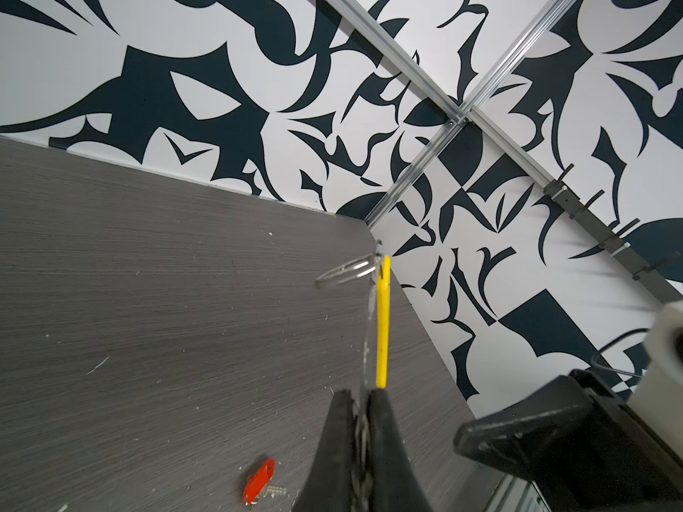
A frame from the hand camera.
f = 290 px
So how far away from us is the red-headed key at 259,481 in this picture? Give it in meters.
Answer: Approximately 0.35 m.
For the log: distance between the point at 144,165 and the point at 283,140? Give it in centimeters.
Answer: Approximately 27 cm.
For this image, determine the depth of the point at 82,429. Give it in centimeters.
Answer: Approximately 30 cm.
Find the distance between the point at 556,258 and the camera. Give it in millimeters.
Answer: Approximately 629 mm.
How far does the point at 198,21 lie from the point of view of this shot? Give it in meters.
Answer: Approximately 0.44 m.
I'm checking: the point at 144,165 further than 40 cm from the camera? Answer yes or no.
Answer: Yes.
